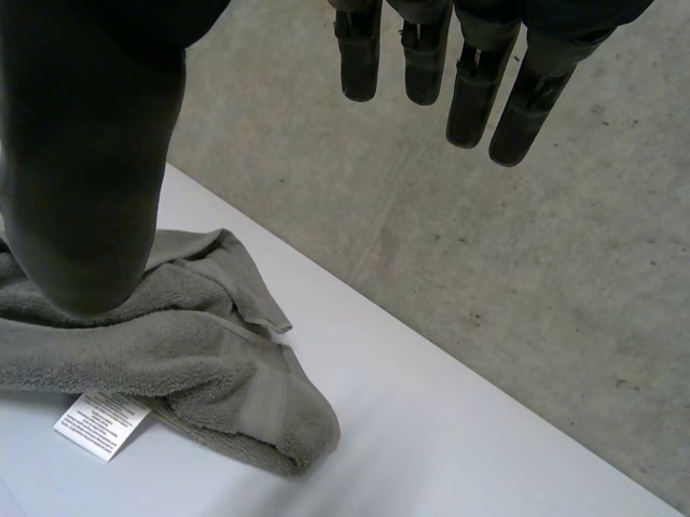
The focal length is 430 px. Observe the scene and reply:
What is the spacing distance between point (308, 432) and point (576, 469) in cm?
37.0

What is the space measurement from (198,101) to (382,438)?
0.751 m

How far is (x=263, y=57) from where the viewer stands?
0.790 meters

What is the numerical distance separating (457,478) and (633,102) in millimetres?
496

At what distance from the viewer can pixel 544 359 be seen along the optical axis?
60.4 centimetres

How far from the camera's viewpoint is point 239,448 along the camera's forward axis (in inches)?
15.11

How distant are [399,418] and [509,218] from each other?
12.58 inches

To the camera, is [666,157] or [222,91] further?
[222,91]

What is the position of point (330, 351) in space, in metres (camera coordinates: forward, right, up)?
(0.556, -0.014, -0.126)

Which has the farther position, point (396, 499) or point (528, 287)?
point (528, 287)

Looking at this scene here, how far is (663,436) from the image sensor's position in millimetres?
544

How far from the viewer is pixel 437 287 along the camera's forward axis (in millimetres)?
672

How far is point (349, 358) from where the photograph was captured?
558 millimetres

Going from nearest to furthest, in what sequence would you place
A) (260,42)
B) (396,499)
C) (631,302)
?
(396,499) < (631,302) < (260,42)

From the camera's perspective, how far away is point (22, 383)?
0.346 m

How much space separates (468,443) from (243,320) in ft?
1.003

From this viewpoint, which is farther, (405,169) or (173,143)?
(173,143)

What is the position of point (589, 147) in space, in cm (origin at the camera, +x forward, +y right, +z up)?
(55.1, 32.4, 14.1)

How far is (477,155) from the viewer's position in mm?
621

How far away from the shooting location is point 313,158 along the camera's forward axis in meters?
0.760

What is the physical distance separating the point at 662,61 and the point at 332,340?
532 mm

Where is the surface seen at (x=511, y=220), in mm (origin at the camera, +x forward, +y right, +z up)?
(607, 244, 50)

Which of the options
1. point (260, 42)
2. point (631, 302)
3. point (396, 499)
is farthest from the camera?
point (260, 42)
